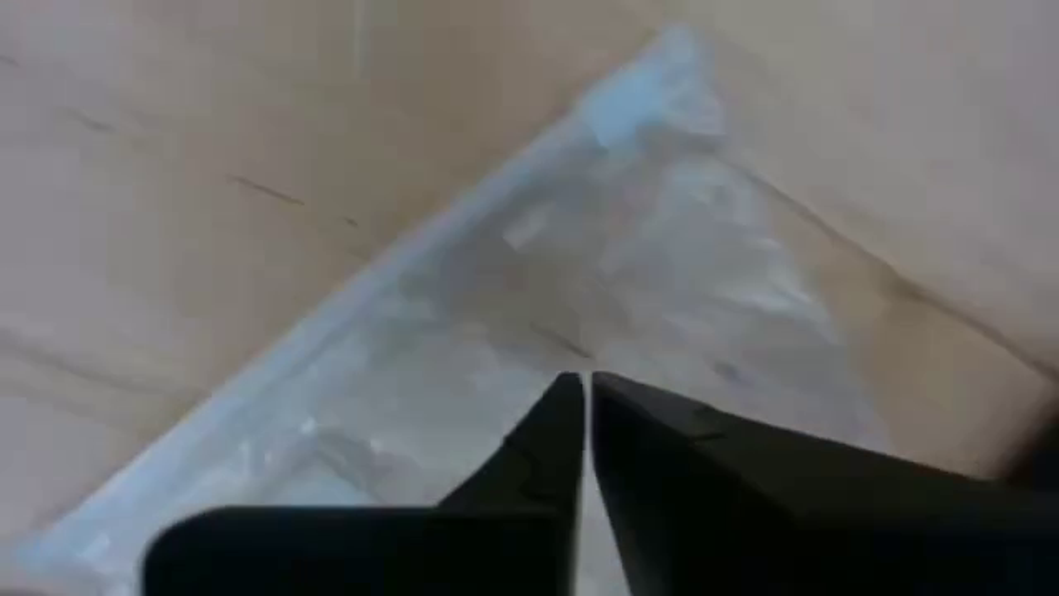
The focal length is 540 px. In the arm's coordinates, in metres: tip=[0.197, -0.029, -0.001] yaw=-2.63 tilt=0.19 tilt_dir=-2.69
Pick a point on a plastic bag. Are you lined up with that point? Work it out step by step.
Plastic bag: at (601, 264)
Spot straight below the gripper: (572, 371)
Error right in the picture ≈ 0.006 m
Error up in the picture ≈ 0.024 m
Picture right, in the arm's axes = (cos(yaw), sin(yaw)) = (cos(-2.63), sin(-2.63)) = (-0.872, -0.490)
Picture up, in the arm's axes = (-sin(yaw), cos(yaw)) = (0.490, -0.872)
Move = error right × picture right + error up × picture up = 0.006 × (-0.872, -0.490) + 0.024 × (0.490, -0.872) = (0.007, -0.024) m
Goal = tip + move = (0.197, -0.029) + (0.007, -0.024) = (0.204, -0.053) m
Distance to move = √(0.007² + (-0.024)²) = 0.025 m
Lined up (within 0.02 m)? 0.025 ≥ 0.02, so no
